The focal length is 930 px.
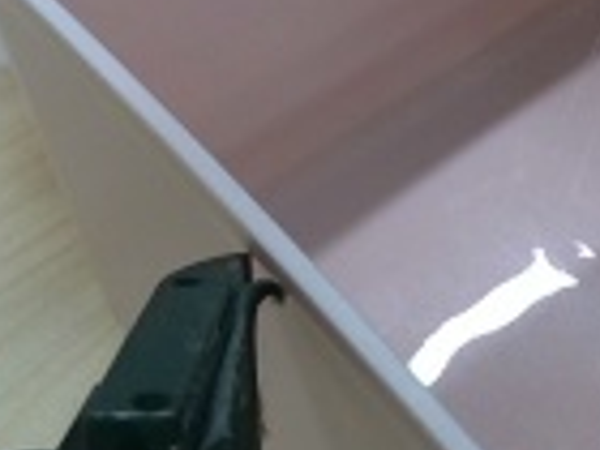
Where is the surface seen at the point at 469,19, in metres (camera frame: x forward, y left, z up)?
(0.275, -0.051, 0.061)

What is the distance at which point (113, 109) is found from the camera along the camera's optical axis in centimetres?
10.8

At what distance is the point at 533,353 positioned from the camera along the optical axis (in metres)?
0.228

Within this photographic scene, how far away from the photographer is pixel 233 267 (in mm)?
93

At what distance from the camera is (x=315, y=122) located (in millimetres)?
258

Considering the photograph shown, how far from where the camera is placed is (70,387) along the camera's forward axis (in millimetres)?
226

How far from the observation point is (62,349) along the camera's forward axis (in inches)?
9.13

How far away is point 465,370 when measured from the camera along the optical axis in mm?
226

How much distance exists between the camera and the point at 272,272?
9.2cm

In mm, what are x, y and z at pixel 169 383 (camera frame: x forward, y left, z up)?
(74, 10, -12)

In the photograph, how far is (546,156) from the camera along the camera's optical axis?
0.869ft
